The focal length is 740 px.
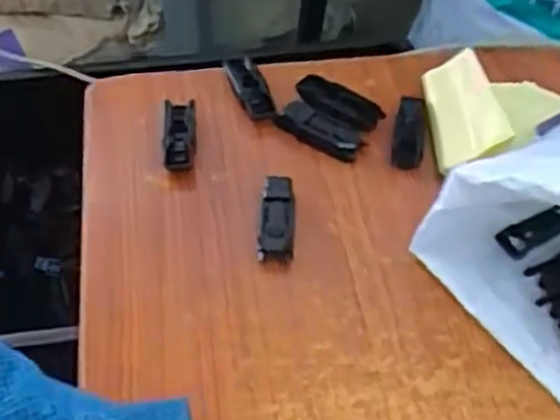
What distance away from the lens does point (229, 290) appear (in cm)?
42.4

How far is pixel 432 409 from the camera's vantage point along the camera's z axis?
0.379 meters

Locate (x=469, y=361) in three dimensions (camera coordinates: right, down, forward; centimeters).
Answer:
(10.3, 8.2, 39.9)

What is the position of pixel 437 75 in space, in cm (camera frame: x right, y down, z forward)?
(11.2, -9.5, 52.3)

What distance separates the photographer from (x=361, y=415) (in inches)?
14.93

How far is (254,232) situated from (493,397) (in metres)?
0.165

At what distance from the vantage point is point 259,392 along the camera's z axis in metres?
0.386

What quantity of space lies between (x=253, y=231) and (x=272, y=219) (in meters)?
0.014

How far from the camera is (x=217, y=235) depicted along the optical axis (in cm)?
44.9

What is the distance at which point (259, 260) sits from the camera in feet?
1.427

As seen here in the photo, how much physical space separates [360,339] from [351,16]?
3.461 feet

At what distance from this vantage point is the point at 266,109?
51.7 cm

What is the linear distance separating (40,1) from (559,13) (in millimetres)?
825

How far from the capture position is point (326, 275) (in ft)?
1.405

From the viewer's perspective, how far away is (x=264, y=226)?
44.5cm

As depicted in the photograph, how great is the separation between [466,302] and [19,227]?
0.725 m

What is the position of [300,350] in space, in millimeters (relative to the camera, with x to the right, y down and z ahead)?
(11, 76, 400)

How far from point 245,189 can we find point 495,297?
0.547 ft
